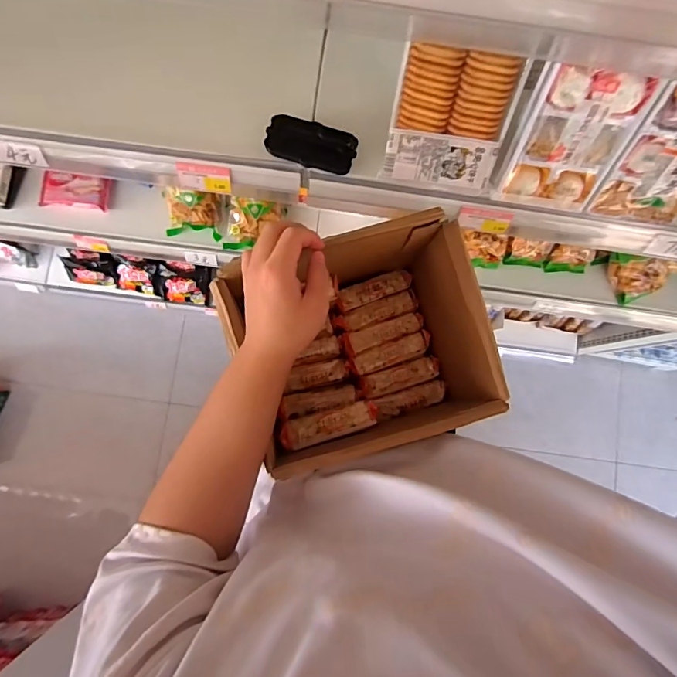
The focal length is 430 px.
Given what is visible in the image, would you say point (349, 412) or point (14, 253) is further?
point (14, 253)

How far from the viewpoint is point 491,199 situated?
55.3 centimetres

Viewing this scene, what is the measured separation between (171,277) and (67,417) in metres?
0.77

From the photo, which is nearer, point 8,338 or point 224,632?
point 224,632

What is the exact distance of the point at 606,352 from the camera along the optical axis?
1.42 metres

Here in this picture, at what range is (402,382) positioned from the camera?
2.039 feet

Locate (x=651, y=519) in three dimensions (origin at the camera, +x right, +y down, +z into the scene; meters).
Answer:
(0.185, 0.107, 0.257)

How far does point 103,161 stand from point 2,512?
171.6cm

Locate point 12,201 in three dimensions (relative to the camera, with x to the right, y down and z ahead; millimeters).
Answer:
(-687, -289, 912)

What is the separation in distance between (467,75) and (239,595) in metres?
0.54

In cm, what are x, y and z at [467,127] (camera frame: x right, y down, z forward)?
(14.9, -24.3, 49.9)

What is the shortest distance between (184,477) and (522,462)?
1.003 ft

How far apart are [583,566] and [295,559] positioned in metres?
0.20

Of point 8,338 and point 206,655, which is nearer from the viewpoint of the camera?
point 206,655

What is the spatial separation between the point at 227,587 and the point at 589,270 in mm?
953

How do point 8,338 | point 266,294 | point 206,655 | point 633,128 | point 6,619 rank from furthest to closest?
point 8,338
point 6,619
point 633,128
point 266,294
point 206,655

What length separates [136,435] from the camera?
66.97 inches

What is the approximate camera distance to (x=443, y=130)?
19.83 inches

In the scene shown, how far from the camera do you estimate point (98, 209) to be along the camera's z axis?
36.37 inches

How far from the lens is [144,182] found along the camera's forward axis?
90.0cm

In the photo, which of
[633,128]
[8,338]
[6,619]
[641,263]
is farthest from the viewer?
[8,338]

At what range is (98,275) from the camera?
4.459 feet

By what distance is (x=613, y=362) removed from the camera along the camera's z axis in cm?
146.3
